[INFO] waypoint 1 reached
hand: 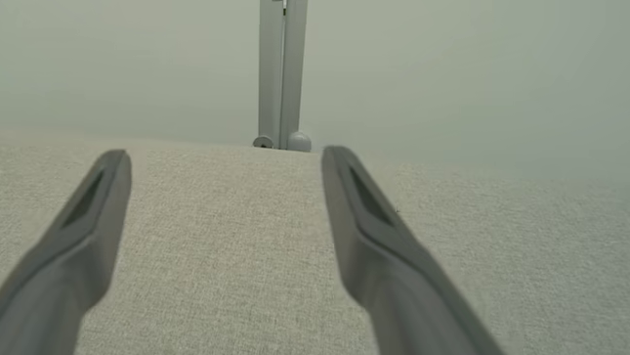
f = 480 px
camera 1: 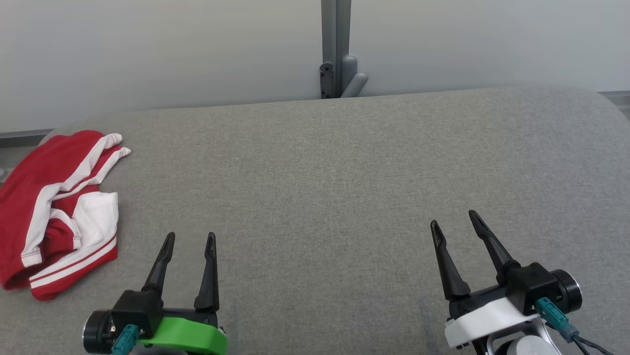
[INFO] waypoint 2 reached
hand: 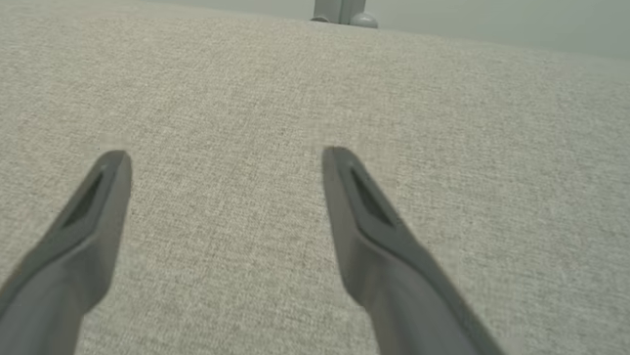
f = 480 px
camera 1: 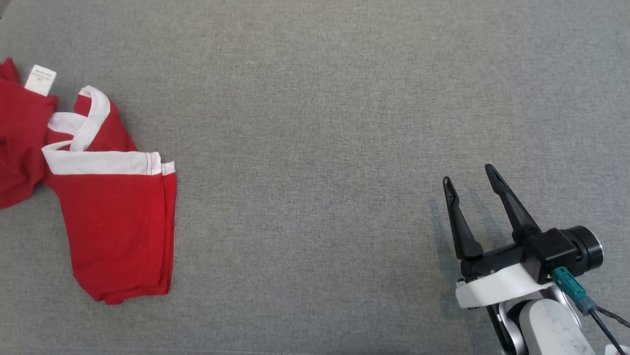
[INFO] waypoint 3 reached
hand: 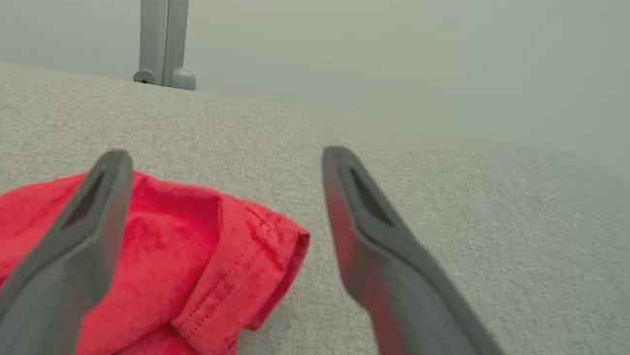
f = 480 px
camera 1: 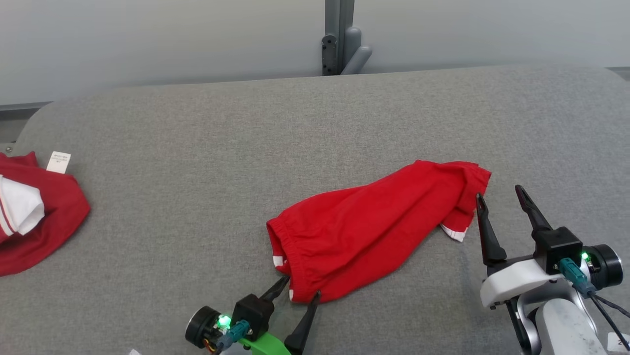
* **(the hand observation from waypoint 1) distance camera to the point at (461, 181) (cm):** 47.5
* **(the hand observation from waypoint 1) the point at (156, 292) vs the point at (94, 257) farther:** point at (156, 292)
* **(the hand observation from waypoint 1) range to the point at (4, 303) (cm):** 6.6
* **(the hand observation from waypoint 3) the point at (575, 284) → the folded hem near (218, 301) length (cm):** 23.4
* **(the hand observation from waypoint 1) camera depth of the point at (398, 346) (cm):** 7.7
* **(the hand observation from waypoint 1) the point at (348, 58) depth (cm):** 77.6
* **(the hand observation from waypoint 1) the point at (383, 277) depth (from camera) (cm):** 8.4
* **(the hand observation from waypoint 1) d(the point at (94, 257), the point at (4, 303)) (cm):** 1.7
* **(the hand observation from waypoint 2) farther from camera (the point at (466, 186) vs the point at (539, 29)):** point at (539, 29)
